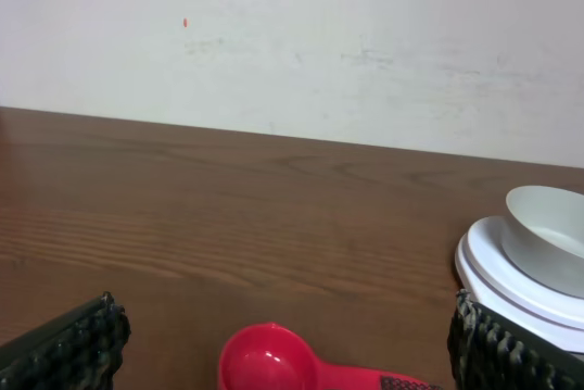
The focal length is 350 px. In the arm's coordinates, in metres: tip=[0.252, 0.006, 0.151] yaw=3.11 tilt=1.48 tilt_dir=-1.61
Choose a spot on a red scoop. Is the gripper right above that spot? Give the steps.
Red scoop: at (268, 363)
Going straight down, the gripper lands: below the picture
Gap right in the picture ≈ -0.003 m
Gap up in the picture ≈ 0.083 m
Picture right, in the arm's axes = (cos(yaw), sin(yaw)) = (cos(3.11), sin(3.11)) = (-1.000, 0.032)
Picture up, in the arm's axes = (-sin(yaw), cos(yaw)) = (-0.032, -1.000)
Move = gap right × picture right + gap up × picture up = -0.003 × (-1.000, 0.032) + 0.083 × (-0.032, -1.000) = (0.000, -0.083) m
Target = tip + move = (0.252, 0.006) + (0.000, -0.083) = (0.252, -0.077) m
Length of the move = √(0.000² + (-0.083)²) = 0.083 m
Lined up (within 0.02 m)? 0.083 ≥ 0.02, so no
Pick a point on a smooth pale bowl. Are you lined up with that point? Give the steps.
Smooth pale bowl: at (567, 234)
Going straight down, the gripper lands: below the picture
Gap right in the picture ≈ 0.284 m
Gap up in the picture ≈ 0.213 m
Picture right, in the arm's axes = (cos(yaw), sin(yaw)) = (cos(3.11), sin(3.11)) = (-1.000, 0.032)
Picture up, in the arm's axes = (-sin(yaw), cos(yaw)) = (-0.032, -1.000)
Move = gap right × picture right + gap up × picture up = 0.284 × (-1.000, 0.032) + 0.213 × (-0.032, -1.000) = (-0.291, -0.204) m
Target = tip + move = (0.252, 0.006) + (-0.291, -0.204) = (-0.039, -0.198) m
Length of the move = √((-0.291)² + (-0.204)²) = 0.355 m
Lined up (within 0.02 m)? 0.355 ≥ 0.02, so no
